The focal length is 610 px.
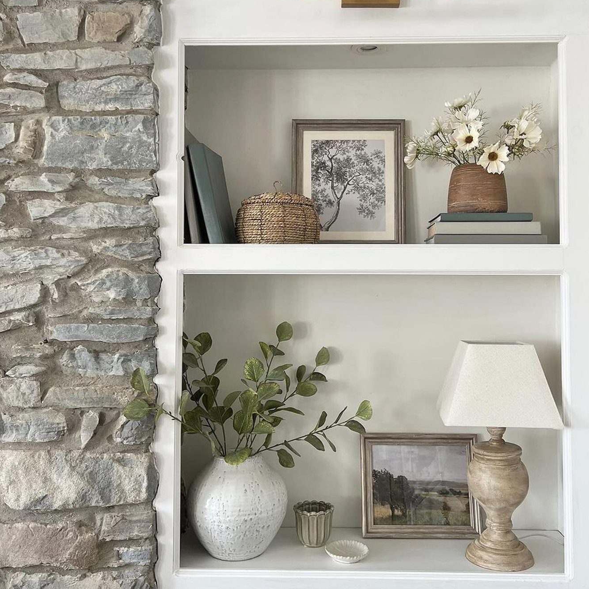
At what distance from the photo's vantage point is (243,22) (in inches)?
58.6

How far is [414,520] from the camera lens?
66.7 inches

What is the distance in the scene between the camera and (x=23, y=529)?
1426 millimetres

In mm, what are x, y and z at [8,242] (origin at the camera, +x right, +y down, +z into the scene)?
(-677, -124, 1457)

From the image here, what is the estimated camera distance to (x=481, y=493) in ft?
4.94

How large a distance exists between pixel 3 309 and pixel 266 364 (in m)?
0.70

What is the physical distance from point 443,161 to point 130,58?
89cm

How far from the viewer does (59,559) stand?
56.0 inches

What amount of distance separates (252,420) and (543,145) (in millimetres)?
1041

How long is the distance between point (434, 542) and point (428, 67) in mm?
1333

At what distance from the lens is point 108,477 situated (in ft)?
4.72

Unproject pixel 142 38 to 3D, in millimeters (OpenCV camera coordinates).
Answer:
(-363, -612, 1463)

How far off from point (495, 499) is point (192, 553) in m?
0.76

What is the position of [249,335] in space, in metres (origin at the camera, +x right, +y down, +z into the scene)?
(-0.13, 0.12, 1.78)

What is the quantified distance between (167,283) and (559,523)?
127 cm

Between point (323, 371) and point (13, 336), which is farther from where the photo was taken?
point (323, 371)

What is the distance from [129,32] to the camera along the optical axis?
1.47m

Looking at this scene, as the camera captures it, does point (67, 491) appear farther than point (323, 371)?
No

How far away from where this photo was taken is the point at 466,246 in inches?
58.1

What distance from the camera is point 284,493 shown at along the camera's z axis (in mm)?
1548
